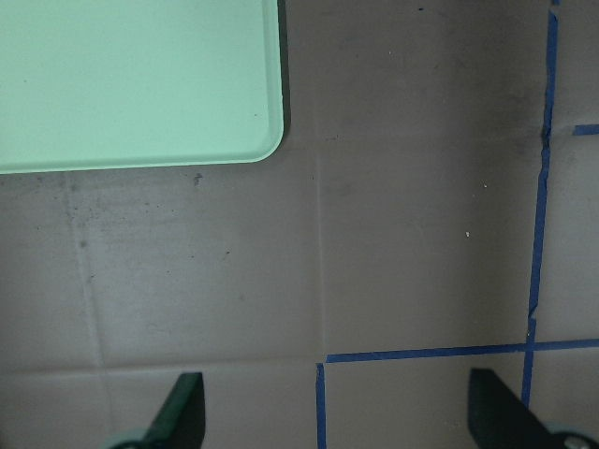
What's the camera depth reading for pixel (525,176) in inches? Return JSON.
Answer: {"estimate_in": 17.5}
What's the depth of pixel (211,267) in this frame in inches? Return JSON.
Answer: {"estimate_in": 17.9}
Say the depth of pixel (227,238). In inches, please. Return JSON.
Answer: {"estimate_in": 17.7}
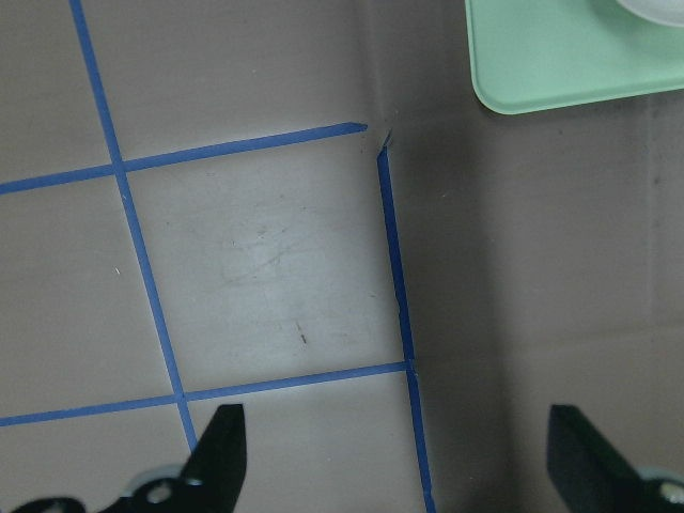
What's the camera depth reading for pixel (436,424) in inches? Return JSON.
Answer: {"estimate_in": 21.3}
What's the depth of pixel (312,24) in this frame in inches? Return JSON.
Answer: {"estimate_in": 17.3}
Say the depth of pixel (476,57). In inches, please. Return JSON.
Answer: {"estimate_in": 17.4}
